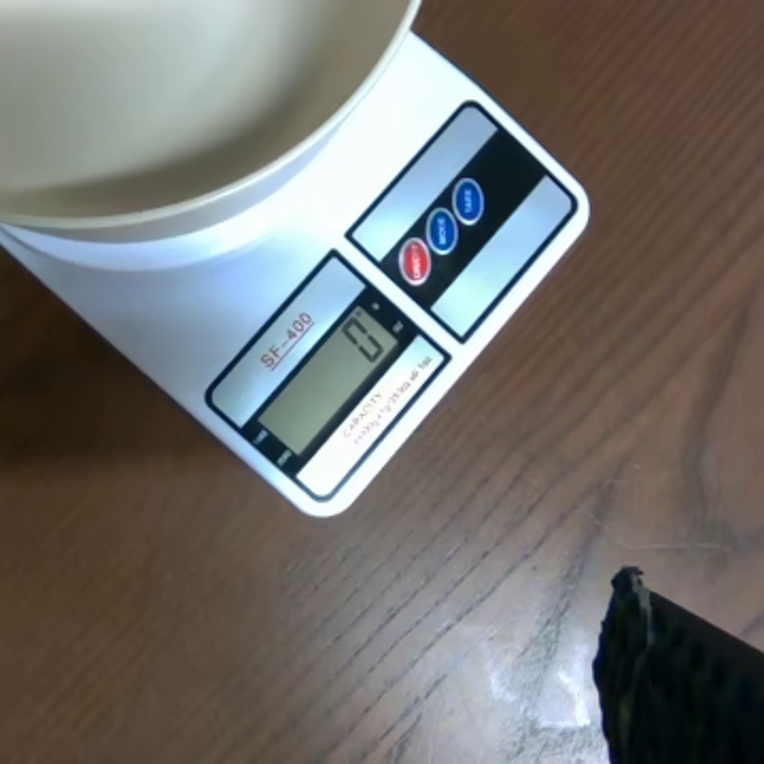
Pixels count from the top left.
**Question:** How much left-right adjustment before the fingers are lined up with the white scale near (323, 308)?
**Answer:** Right by 0.014 m.

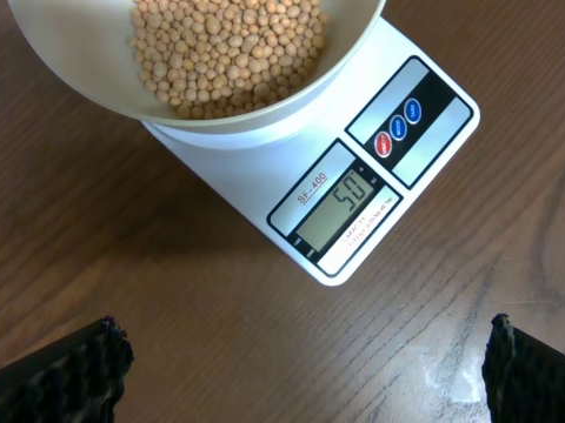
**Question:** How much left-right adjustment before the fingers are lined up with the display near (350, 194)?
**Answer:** Right by 0.025 m.

